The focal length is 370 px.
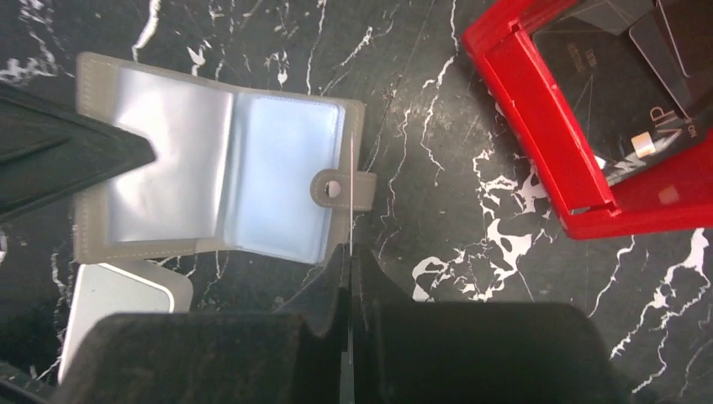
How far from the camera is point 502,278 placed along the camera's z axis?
0.731 ft

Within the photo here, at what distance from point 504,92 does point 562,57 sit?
5.4 centimetres

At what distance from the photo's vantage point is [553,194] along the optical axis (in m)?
0.181

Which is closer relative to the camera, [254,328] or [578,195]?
[254,328]

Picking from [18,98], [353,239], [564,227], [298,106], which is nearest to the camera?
[18,98]

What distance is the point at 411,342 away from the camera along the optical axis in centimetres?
3.2

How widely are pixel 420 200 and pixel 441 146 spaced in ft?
0.114

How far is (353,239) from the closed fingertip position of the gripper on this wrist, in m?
0.082

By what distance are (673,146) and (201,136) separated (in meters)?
0.263

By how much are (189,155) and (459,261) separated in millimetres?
170

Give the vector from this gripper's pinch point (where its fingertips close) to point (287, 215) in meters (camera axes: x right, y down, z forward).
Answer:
(-0.039, -0.014, 0.067)

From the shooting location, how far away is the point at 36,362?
0.280 metres

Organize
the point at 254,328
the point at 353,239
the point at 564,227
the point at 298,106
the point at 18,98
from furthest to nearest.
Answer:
the point at 353,239
the point at 298,106
the point at 564,227
the point at 18,98
the point at 254,328

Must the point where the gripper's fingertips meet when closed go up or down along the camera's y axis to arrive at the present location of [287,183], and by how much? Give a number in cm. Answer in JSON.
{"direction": "up", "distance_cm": 3.2}

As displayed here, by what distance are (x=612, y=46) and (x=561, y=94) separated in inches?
2.63

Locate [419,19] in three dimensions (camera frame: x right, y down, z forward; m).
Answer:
(0.036, -0.106, 0.207)

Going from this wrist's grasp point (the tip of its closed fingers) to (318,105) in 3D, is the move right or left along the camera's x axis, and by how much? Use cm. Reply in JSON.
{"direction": "left", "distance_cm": 2.1}

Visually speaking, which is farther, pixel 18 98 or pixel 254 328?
pixel 18 98

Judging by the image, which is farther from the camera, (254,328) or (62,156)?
(62,156)

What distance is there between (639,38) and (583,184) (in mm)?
94

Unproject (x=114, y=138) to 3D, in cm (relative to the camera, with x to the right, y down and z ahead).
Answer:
(-11.8, -3.3, 17.6)

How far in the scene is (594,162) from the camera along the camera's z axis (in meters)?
0.166

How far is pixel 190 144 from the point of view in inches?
7.95

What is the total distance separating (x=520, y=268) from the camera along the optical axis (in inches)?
8.67

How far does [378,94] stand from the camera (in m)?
0.216

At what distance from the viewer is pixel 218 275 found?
248 mm

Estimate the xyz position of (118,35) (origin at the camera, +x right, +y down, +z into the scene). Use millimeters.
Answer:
(-153, -109, 232)
